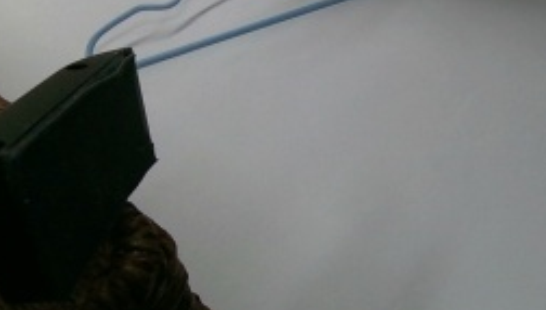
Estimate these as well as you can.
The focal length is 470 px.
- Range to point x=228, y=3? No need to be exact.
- 358 millimetres.
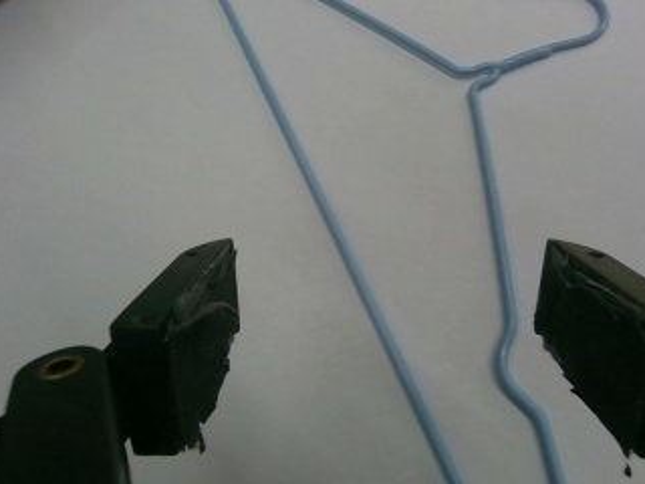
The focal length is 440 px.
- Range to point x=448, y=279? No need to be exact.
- 190 millimetres.
